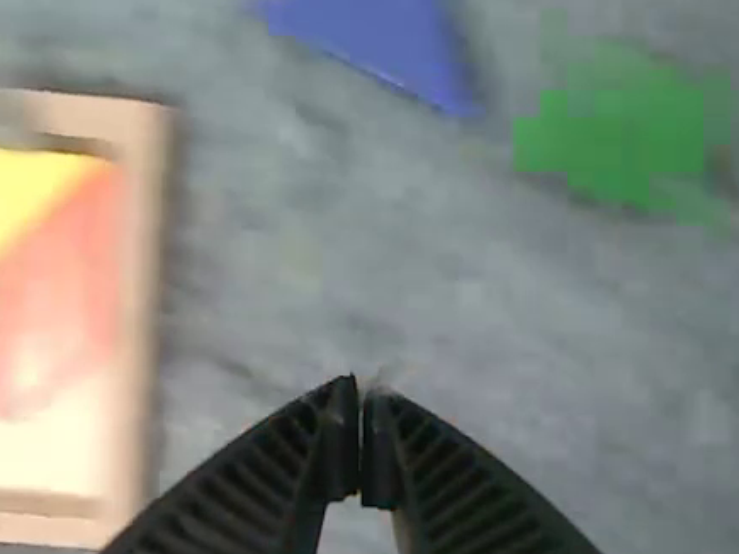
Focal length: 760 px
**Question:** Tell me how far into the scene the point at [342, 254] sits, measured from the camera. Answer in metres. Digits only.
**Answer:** 0.202

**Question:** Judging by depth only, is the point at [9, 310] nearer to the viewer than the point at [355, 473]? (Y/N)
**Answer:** N

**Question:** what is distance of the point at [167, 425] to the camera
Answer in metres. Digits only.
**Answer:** 0.214

